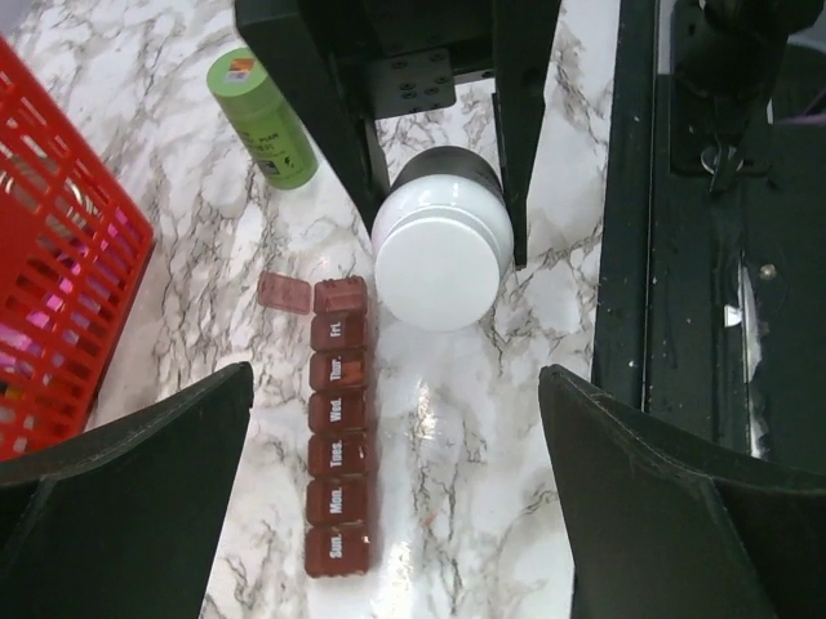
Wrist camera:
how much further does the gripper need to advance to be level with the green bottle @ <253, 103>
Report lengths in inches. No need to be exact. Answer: Still 11 inches.
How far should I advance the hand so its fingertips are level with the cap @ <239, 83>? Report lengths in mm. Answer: I'd say 275 millimeters.
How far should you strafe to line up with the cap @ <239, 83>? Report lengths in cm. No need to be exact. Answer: Approximately 12 centimeters to the left.
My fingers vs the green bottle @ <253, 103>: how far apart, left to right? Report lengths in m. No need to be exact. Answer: For the green bottle @ <253, 103>: 0.11 meters to the left.
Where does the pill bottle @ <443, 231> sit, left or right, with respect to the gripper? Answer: The answer is right.
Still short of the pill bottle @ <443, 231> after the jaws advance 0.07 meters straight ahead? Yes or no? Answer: No.
